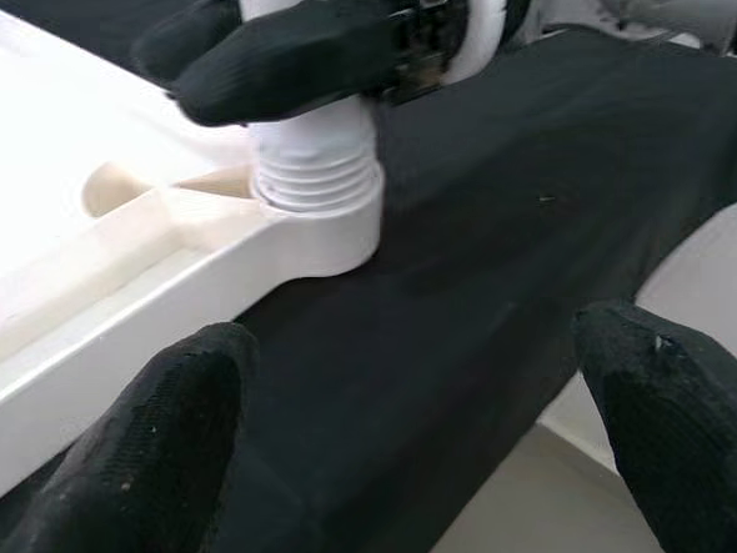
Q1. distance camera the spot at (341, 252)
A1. 24.0 cm

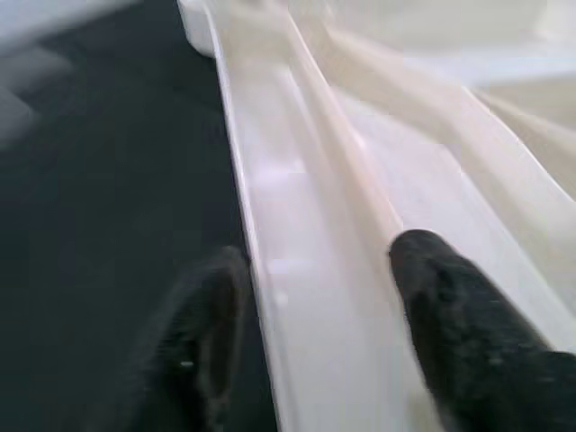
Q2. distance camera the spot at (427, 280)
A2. 7.7 cm

